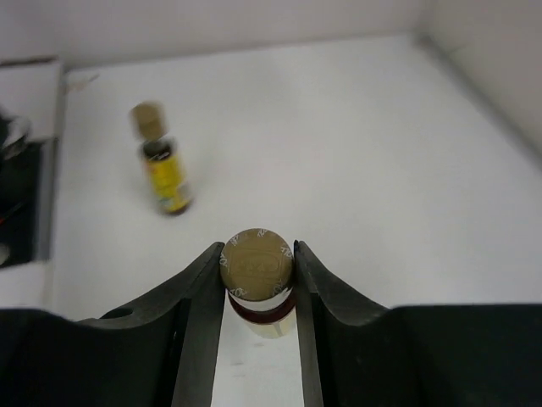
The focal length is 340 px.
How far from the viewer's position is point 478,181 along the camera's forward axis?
458 millimetres

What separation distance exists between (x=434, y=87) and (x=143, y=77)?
493 millimetres

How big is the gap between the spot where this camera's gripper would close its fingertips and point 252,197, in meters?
0.284

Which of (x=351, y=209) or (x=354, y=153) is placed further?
(x=354, y=153)

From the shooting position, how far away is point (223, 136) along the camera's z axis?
48.7 cm

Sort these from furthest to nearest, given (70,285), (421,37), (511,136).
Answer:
(421,37), (511,136), (70,285)

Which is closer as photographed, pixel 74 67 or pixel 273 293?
pixel 273 293

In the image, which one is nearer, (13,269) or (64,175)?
(13,269)

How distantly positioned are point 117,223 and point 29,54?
1.310 ft

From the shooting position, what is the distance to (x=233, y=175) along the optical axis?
450 mm

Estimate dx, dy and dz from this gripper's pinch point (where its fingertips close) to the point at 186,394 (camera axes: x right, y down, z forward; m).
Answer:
(-0.016, 0.026, -0.069)

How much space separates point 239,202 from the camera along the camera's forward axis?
0.426m

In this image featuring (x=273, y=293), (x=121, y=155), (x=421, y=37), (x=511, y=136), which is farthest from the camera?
(x=421, y=37)

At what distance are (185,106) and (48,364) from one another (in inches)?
20.71

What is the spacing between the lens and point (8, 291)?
35.1 cm

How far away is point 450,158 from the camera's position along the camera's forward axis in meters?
0.480

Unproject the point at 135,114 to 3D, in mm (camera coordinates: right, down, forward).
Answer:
(-126, -84, 306)

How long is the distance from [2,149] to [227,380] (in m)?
0.321

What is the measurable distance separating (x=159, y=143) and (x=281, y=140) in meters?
0.202

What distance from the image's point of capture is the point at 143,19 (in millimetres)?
565

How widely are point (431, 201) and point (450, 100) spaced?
0.222m

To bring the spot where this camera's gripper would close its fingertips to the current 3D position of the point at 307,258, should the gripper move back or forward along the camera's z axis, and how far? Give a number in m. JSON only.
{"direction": "back", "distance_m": 0.030}

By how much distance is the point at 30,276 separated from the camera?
0.362 m

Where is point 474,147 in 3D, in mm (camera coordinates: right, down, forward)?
(302, -88, 495)

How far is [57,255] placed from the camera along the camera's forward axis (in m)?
0.379

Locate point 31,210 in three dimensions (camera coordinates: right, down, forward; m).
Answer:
(-0.292, 0.006, 0.401)

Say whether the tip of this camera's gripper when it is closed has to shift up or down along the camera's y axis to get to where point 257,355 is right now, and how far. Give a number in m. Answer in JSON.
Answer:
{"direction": "down", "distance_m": 0.128}
